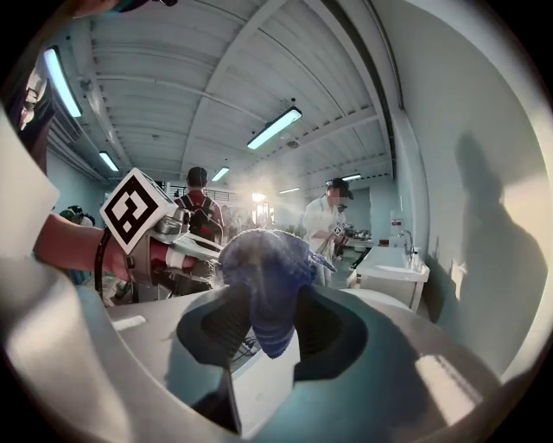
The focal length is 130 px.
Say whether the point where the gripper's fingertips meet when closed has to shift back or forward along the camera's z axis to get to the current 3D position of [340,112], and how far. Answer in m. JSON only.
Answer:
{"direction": "forward", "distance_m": 1.669}

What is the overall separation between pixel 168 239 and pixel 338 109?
109.35 inches

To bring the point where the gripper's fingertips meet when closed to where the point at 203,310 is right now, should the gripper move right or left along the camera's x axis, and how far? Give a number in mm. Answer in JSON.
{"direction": "left", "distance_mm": 31}

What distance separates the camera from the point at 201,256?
0.455 ft

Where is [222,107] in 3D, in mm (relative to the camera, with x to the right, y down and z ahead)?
(-893, -1876, 1690)

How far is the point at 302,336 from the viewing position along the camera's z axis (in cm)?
7.9

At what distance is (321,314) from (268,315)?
0.139ft

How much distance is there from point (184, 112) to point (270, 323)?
2934 mm

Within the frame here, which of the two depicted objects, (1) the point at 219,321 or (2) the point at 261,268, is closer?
(1) the point at 219,321

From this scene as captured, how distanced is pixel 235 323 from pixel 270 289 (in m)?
0.03

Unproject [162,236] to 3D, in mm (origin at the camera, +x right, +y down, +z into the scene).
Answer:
(-127, 19, 118)

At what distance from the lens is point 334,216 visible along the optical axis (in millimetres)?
1247

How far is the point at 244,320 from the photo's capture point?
82 millimetres

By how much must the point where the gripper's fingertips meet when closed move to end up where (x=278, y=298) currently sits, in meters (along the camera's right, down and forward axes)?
(0.009, 0.004, -0.020)

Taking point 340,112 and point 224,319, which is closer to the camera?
point 224,319

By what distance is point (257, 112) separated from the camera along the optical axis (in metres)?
1.90

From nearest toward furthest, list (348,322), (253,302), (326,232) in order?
(348,322), (253,302), (326,232)

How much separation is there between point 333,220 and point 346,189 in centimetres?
33.2

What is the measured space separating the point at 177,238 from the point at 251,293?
12.6 cm

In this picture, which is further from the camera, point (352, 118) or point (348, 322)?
point (352, 118)

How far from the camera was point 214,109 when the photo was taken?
5.554 feet

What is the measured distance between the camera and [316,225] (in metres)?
1.26

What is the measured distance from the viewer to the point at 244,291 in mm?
85

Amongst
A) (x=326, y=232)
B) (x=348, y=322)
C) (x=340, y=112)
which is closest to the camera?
(x=348, y=322)

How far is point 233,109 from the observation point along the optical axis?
69.61 inches

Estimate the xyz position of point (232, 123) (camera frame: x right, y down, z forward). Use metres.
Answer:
(-0.852, -1.875, 2.122)

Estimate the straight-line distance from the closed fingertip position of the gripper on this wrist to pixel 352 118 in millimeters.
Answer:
2859
